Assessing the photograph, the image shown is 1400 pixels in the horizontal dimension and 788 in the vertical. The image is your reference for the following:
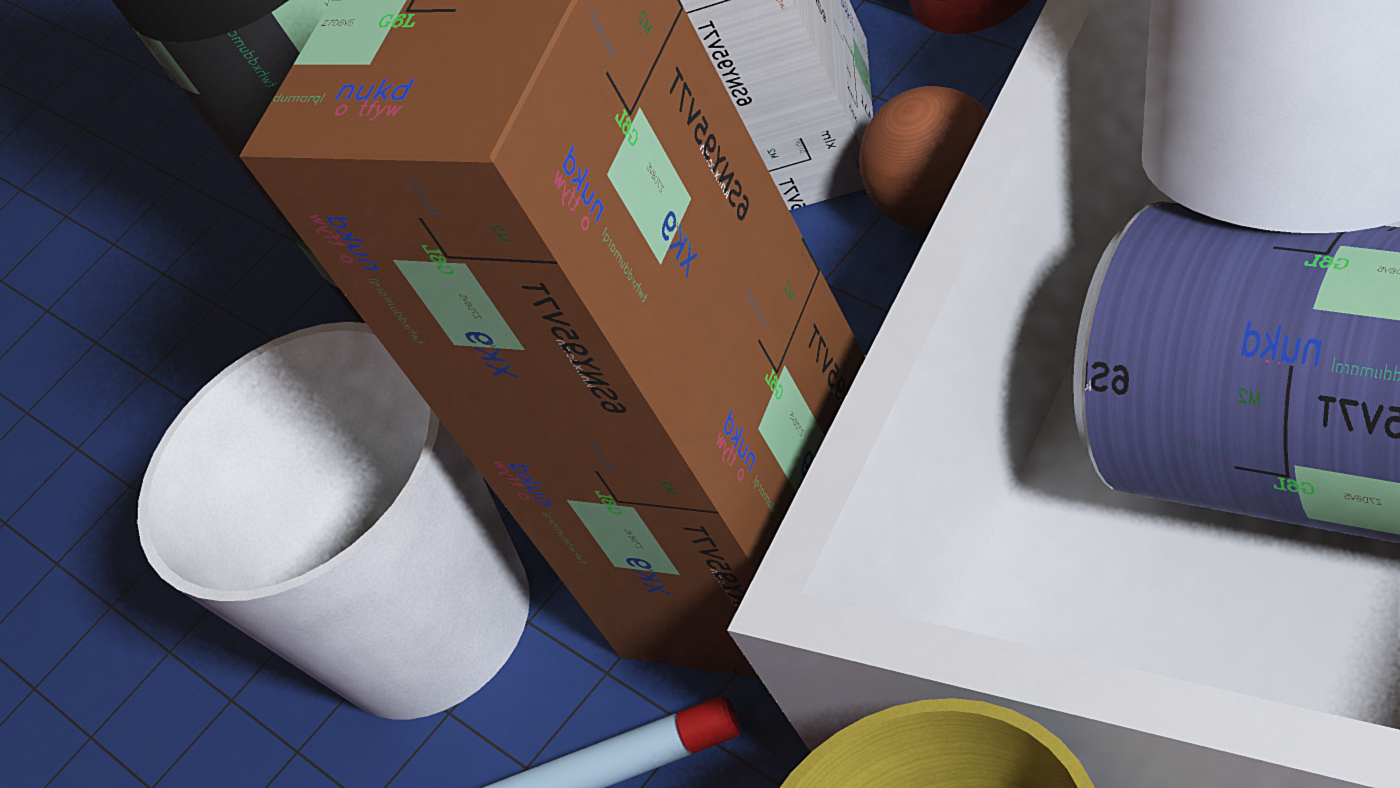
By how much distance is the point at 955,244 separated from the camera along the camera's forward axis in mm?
581

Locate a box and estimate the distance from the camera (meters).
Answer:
(575, 285), 0.485 meters

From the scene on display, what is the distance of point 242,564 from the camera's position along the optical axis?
0.648m

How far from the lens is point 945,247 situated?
58.1cm

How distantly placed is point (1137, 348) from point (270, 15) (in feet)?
0.819

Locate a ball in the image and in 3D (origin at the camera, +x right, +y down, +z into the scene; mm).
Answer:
(918, 152), at (62, -69, 659)

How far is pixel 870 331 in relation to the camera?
677 mm

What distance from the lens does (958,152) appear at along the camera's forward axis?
0.659m

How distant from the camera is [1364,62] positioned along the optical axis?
518 mm

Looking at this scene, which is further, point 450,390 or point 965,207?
point 965,207

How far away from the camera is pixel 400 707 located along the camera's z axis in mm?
645

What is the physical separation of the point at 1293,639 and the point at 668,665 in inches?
6.63

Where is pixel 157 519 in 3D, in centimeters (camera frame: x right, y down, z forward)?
(-14.6, 3.4, 62.1)

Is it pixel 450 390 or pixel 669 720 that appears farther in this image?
pixel 669 720

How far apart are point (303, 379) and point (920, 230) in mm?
184

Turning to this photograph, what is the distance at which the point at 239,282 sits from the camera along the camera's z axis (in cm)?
80.1

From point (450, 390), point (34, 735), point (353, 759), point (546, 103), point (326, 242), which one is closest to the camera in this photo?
point (546, 103)

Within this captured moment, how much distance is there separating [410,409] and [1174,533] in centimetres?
21.2

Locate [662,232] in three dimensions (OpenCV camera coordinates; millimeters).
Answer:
(-8, -36, 514)
